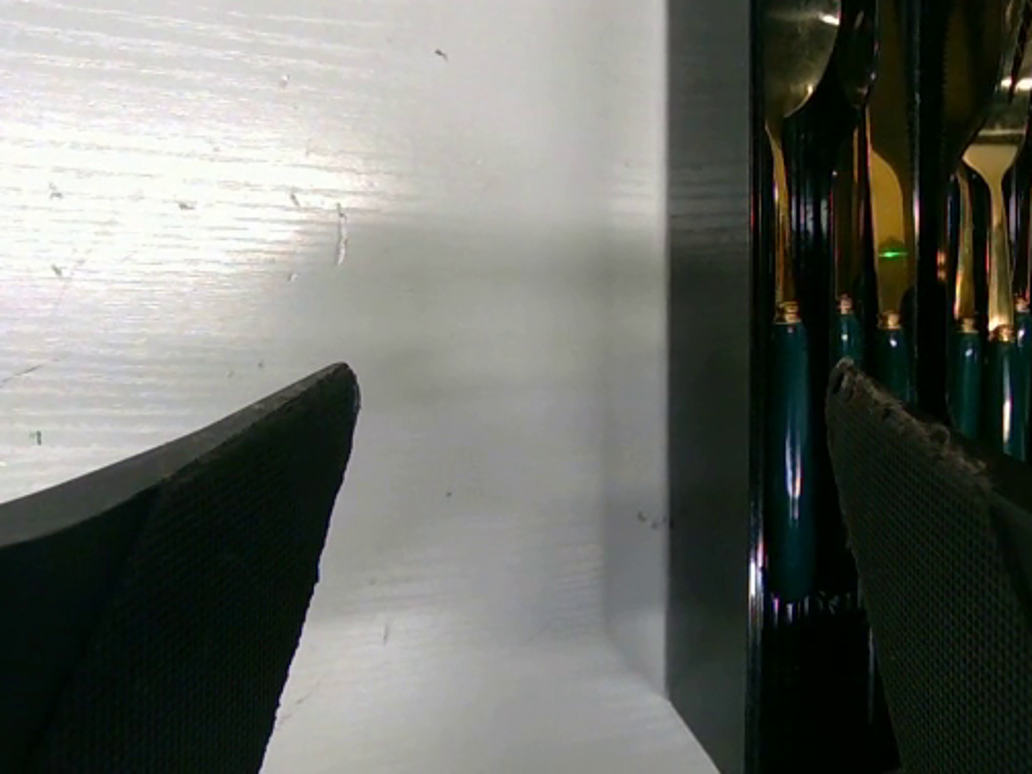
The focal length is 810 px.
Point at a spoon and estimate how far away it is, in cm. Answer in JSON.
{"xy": [799, 19], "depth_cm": 20.6}
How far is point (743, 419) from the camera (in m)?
0.188
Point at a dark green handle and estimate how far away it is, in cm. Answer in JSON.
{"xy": [790, 471], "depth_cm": 22.3}
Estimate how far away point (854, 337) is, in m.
0.238
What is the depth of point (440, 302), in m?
0.212
